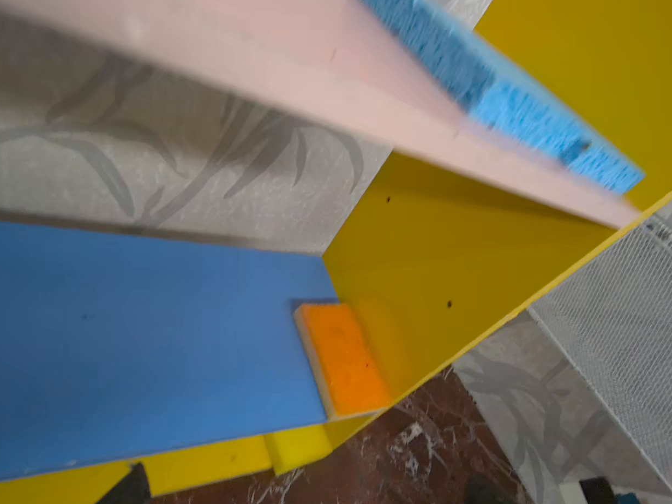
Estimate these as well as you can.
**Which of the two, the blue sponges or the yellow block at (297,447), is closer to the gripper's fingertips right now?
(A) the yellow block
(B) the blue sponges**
B

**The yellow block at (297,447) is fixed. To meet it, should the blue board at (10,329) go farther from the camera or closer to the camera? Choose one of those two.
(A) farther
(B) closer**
A

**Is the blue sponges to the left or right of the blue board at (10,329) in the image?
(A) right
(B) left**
A

